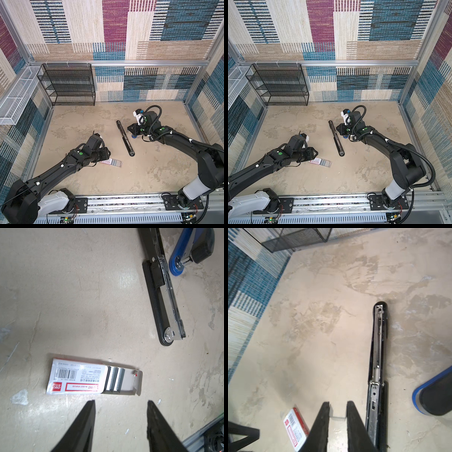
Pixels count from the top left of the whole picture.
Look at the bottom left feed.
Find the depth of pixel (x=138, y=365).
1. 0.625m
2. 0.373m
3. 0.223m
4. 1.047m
3
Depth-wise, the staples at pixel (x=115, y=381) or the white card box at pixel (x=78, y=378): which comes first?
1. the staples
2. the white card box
2
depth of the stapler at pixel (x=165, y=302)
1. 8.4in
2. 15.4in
1
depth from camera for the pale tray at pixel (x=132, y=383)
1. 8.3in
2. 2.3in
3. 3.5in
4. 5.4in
1
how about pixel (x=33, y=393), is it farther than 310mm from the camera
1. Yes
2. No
2
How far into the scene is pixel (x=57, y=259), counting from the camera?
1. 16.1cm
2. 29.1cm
1
